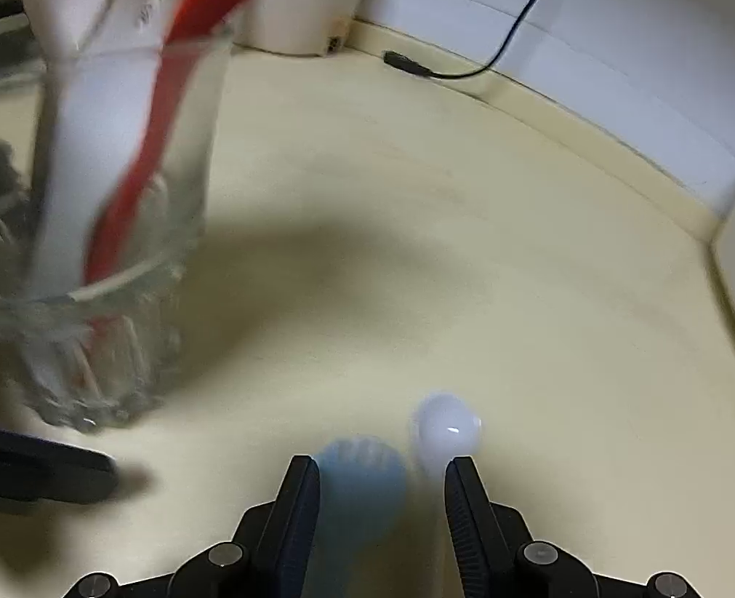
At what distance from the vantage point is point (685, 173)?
0.439m

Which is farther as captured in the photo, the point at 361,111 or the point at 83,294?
the point at 361,111

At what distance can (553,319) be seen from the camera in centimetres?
22.1

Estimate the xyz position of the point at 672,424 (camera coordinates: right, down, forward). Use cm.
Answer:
(16.2, 6.1, 19.0)

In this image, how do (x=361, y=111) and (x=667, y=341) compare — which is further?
(x=361, y=111)

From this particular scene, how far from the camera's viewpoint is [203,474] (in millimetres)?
119

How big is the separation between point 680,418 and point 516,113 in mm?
427

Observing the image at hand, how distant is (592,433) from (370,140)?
0.252 meters

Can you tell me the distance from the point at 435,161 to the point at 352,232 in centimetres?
13.5

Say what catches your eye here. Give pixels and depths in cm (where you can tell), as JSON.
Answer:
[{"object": "white spoon", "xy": [443, 429], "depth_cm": 15.3}, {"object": "cream counter", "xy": [529, 297], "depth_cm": 22.9}, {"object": "blue spoon", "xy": [354, 486], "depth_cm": 12.9}, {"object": "black cable", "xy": [403, 64]}]

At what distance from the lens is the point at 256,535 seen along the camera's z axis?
0.081 metres

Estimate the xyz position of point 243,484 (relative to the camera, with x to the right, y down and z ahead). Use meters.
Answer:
(-0.037, 0.054, 0.120)

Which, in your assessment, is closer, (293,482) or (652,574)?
(293,482)

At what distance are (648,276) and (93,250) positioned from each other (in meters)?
0.357

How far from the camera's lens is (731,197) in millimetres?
416

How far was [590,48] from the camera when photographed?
42.4cm

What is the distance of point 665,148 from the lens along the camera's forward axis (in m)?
0.439

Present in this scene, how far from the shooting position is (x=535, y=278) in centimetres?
24.4
